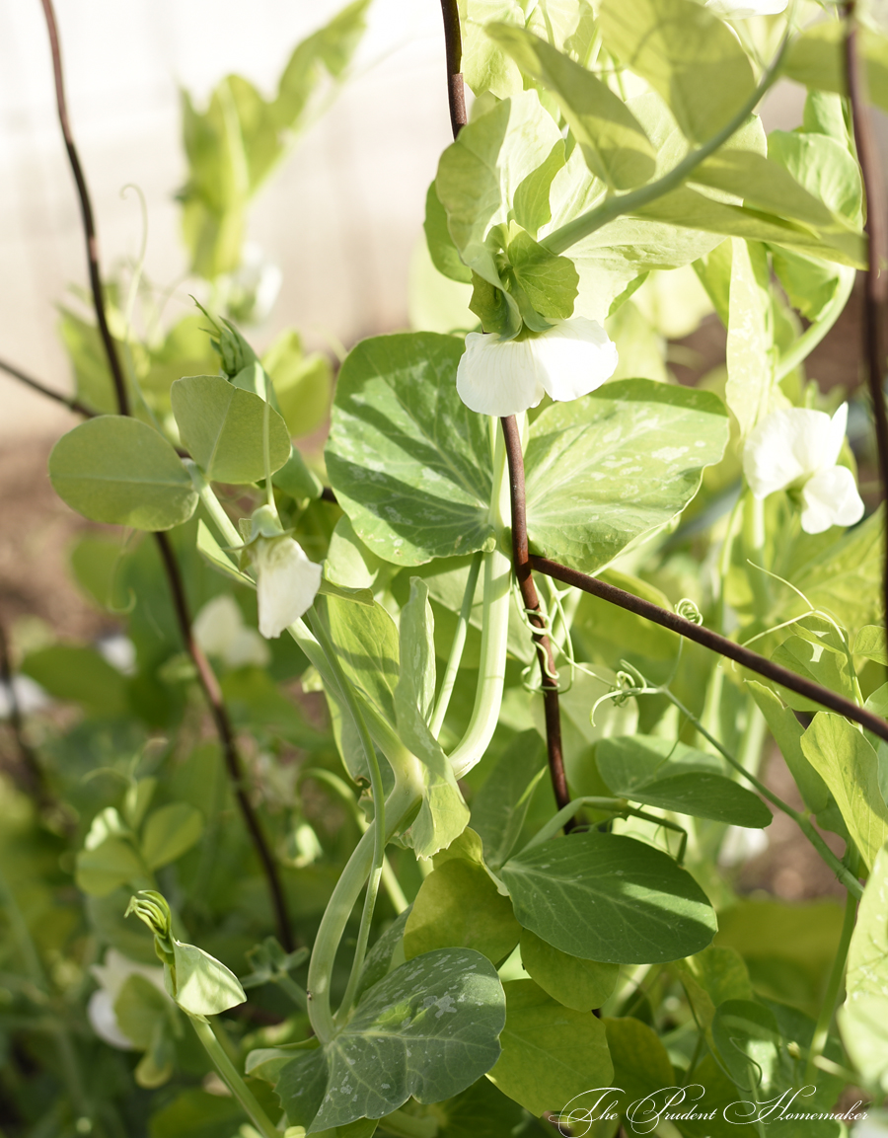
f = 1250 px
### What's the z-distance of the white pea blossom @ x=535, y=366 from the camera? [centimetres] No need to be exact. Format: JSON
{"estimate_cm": 30}

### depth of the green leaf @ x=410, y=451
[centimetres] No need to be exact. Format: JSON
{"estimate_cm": 37}

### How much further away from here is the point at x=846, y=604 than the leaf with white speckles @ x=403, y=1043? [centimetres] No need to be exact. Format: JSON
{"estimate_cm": 9}

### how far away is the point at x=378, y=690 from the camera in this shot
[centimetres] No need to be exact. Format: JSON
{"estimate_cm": 34}

